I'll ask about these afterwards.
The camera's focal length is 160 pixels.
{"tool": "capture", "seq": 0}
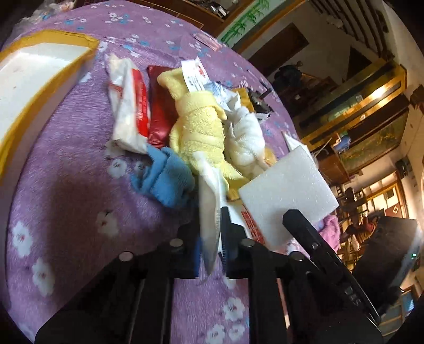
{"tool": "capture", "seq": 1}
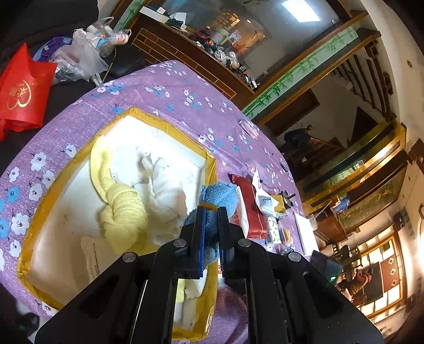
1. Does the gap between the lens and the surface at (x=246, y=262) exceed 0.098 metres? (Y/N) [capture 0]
N
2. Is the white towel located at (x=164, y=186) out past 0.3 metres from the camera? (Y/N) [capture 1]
N
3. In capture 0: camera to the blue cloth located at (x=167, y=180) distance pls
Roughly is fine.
approx. 0.14 metres
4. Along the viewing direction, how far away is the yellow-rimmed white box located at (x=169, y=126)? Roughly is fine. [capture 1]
approx. 0.27 metres
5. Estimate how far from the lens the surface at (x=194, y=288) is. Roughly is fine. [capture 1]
approx. 0.14 metres
